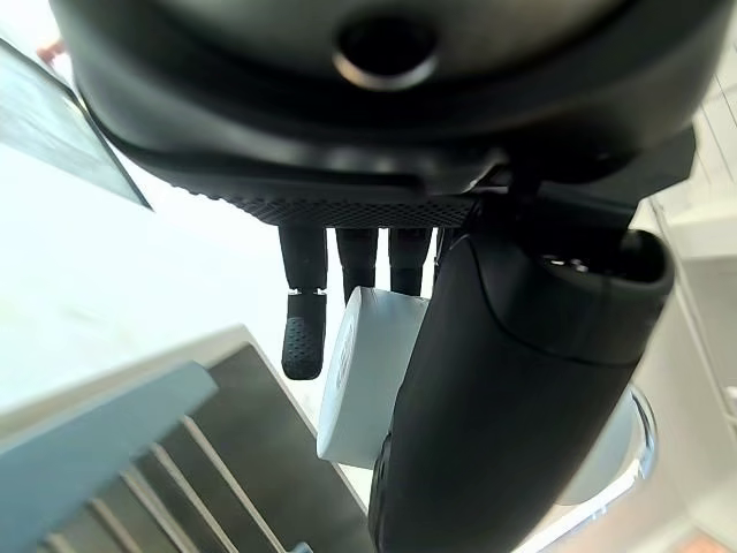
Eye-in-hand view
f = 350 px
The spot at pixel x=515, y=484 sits 7.7 centimetres from the camera.
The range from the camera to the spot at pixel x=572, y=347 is 6.0 centimetres.
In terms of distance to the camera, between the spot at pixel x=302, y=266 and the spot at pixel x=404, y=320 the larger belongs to the spot at pixel x=302, y=266.
